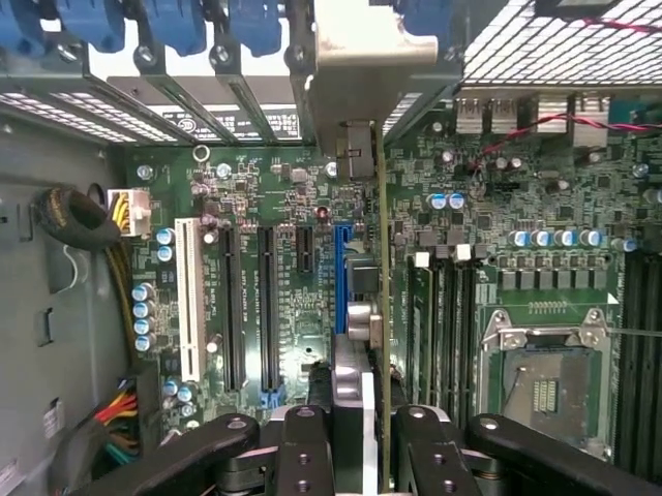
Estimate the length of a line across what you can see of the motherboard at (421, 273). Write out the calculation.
Real size ≈ 27.4 cm
Endpoints: (132, 255), (623, 286)
Size in pixels = √((623 − 132)² + (286 − 255)²) = 492 px
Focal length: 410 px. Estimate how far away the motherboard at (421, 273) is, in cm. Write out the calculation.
Distance from the camera = focal length × real size / size in pixels = 410 × 27.4 / 492 = 22.8 cm
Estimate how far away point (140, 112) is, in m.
0.15
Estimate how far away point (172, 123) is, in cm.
16.9
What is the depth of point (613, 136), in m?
0.22
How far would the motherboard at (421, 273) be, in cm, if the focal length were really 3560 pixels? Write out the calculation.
Distance from the camera = focal length × real size / size in pixels = 3560 × 27.4 / 492 = 198.3 cm
